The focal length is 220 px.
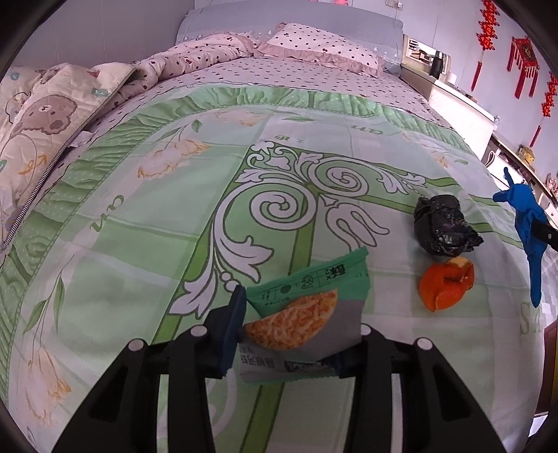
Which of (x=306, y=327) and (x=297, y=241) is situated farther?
(x=297, y=241)

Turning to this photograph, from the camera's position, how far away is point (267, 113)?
37.8 cm

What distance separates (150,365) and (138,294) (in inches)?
4.51

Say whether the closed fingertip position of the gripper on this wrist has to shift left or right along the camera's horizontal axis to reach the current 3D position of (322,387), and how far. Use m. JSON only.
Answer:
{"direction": "right", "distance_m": 0.030}

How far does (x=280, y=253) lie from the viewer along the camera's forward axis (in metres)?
0.18

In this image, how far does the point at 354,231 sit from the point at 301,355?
0.15 m

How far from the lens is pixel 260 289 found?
0.10m

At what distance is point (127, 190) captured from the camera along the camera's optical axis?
224mm

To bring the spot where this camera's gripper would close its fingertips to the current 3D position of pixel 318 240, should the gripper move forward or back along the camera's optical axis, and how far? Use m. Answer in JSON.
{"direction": "forward", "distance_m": 0.063}

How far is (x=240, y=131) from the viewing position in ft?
1.05

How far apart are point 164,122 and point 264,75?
1.660 feet

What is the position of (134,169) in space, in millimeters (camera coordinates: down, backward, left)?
(-101, -252, 214)

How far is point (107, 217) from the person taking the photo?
0.637ft

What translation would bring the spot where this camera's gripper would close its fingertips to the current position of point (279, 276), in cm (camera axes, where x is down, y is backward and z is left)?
(-0.4, -4.1, 0.0)

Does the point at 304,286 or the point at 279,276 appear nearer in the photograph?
the point at 304,286

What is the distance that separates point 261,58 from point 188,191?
1287mm

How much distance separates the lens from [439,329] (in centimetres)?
13.9

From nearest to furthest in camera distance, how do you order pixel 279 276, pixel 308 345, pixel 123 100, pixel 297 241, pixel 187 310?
1. pixel 308 345
2. pixel 187 310
3. pixel 279 276
4. pixel 297 241
5. pixel 123 100

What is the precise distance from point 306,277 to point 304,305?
0.052 feet

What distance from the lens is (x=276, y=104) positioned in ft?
1.38

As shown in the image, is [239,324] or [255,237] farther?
[255,237]

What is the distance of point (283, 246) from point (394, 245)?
0.366 ft

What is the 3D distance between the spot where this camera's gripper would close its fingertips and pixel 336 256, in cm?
7.6

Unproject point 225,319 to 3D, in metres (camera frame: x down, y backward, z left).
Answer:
(0.035, -0.084, 0.023)

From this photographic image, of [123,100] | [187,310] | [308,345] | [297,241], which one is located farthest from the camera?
[123,100]

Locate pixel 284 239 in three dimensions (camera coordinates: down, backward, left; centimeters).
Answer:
(0.2, -19.3, -0.5)

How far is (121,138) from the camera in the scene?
31.2cm
